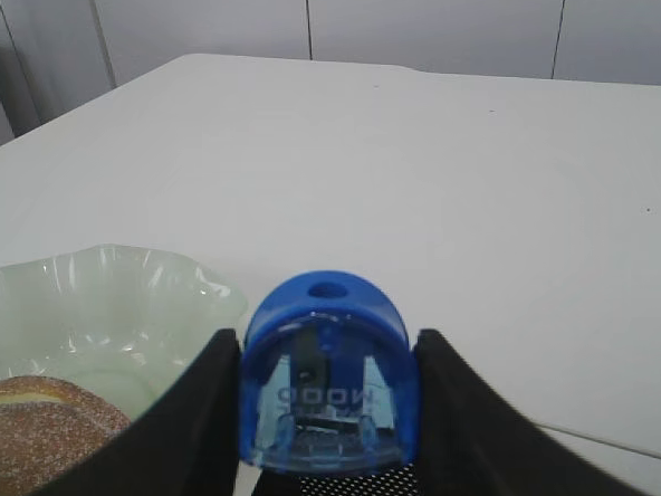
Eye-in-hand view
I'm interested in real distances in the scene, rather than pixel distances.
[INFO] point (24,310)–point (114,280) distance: 6 centimeters
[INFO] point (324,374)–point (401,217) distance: 40 centimeters
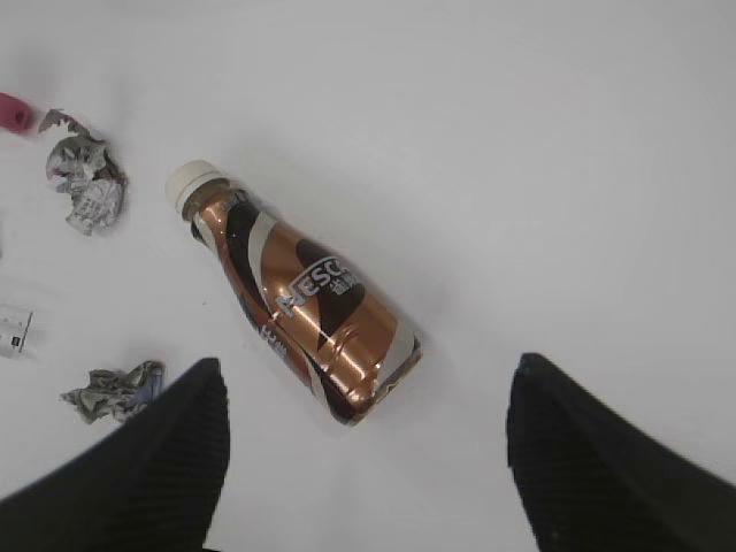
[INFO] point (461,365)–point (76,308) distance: 23 centimeters
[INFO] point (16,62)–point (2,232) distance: 11 centimeters
